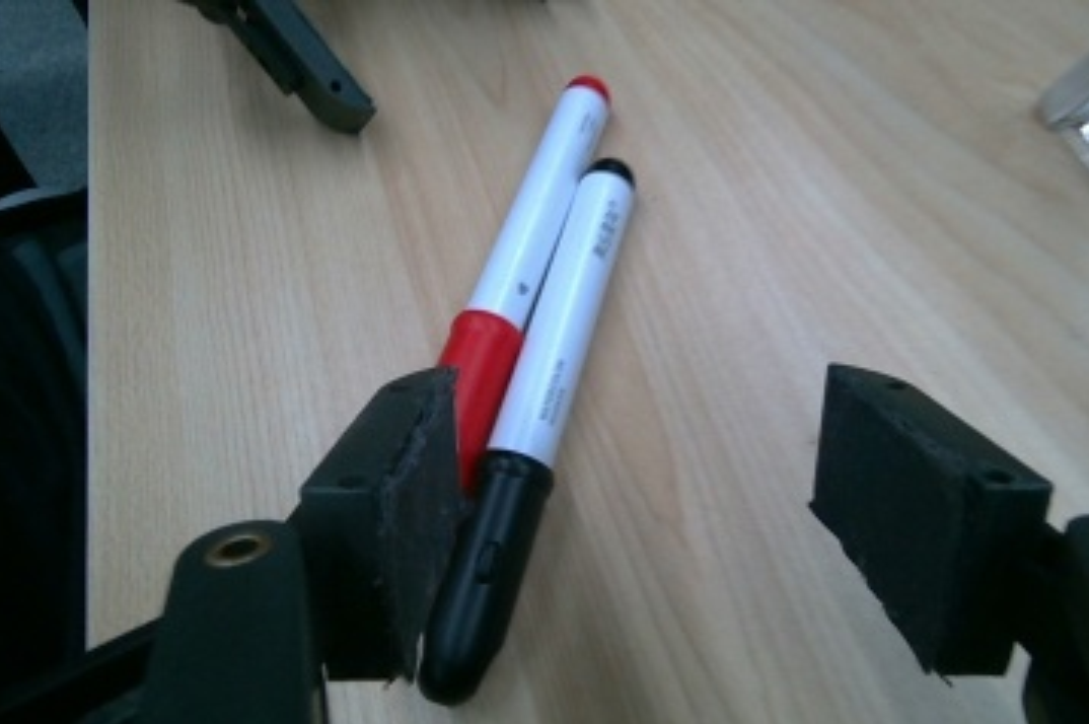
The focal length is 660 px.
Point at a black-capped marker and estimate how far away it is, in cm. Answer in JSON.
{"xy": [473, 603], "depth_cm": 12.2}
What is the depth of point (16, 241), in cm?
27.2
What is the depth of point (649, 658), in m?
0.13
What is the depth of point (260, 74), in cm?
21.8
